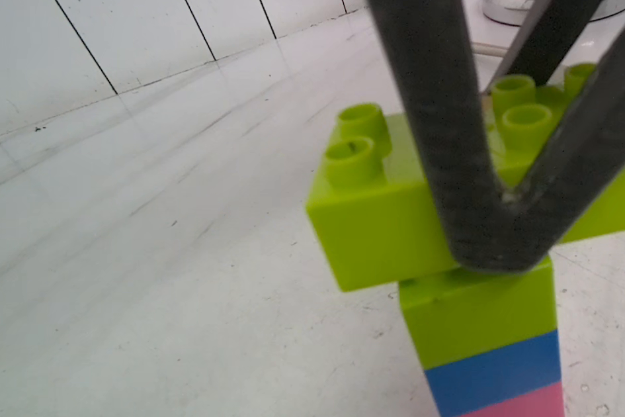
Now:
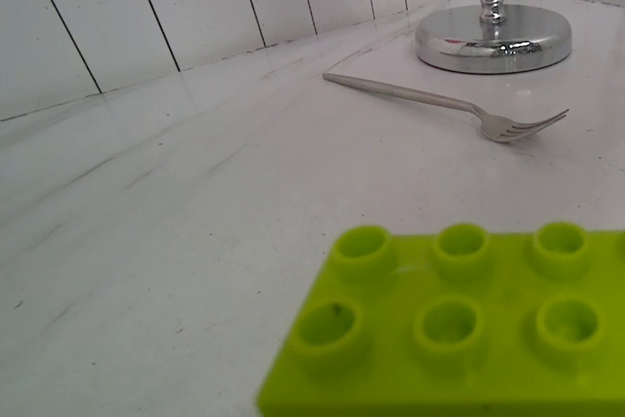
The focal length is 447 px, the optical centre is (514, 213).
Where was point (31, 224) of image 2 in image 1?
[175, 165]
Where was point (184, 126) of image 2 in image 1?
[283, 84]
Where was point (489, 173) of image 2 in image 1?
hidden
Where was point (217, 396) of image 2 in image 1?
[325, 291]
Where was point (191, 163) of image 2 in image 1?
[291, 115]
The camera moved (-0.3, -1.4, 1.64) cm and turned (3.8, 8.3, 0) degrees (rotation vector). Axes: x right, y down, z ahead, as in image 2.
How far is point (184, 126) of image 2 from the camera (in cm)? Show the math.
Same point in image 1: (283, 84)
Lens distortion: small, but non-square pixels can throw off triangulation
Estimated depth ≈ 27.7 cm
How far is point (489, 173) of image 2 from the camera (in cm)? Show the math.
Same point in image 1: hidden, so can't triangulate
Estimated depth ≈ 23.4 cm
